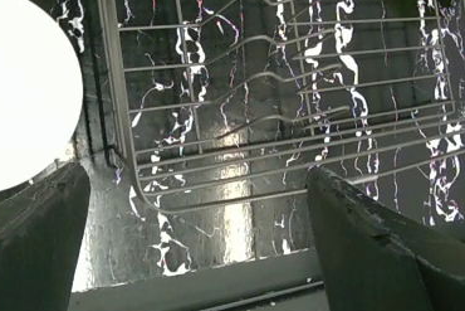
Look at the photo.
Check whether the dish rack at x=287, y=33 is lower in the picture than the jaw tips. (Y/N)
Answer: N
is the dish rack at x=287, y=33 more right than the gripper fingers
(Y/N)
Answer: Y
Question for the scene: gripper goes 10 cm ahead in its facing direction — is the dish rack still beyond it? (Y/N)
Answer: Y
